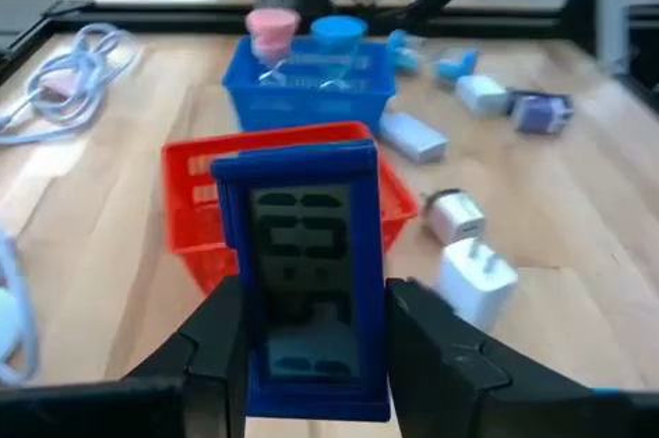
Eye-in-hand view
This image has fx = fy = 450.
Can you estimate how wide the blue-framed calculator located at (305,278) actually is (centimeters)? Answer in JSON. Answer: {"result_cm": 2.9}
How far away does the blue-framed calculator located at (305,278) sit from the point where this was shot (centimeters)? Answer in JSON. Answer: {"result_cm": 9.3}
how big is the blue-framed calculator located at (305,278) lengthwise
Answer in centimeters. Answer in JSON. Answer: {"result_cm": 5.8}
